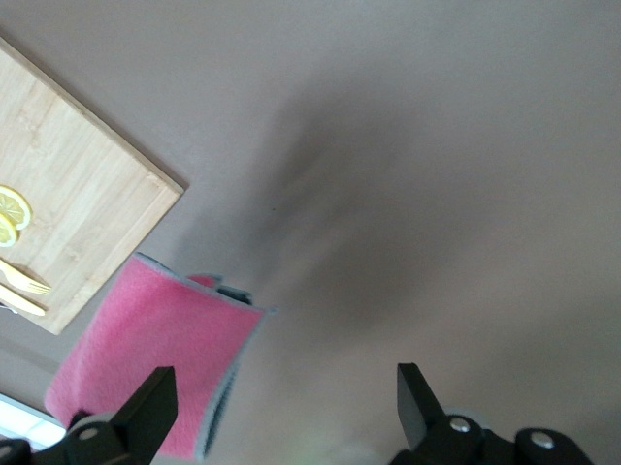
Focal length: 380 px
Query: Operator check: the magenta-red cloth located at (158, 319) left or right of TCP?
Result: left
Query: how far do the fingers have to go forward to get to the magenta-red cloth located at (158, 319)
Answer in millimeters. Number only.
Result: 73
